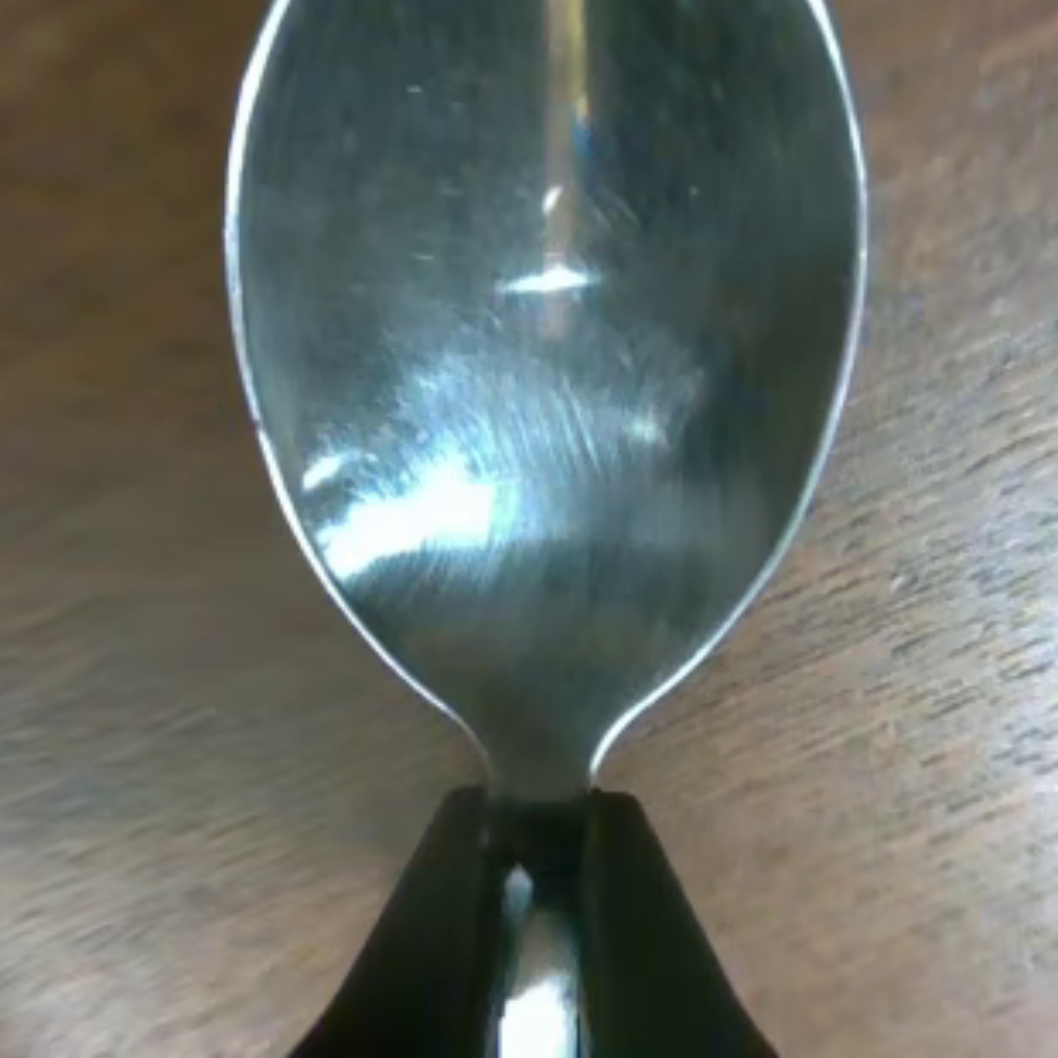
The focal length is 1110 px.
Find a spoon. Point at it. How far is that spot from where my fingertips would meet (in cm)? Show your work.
Where the fingertips would meet: at (530, 846), depth ~ 9.5 cm
Spoon: at (547, 199), depth ~ 8.5 cm
Ahead = object depth - fingertip depth = 8.5 - 9.5 = -1.0 cm
Right of the fingertips ~ 0.1 cm
Down from the fingertips ~ -5.3 cm
Total distance = sqrt(ahead**2 + right**2 + down**2) = sqrt((-1.0)**2 + 0.1**2 + (-5.3)**2) = 5.4 cm
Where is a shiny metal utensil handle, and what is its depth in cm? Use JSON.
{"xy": [479, 984], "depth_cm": 7.0}
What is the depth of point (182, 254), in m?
0.09
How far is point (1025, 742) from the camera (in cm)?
10.2
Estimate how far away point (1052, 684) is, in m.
0.10
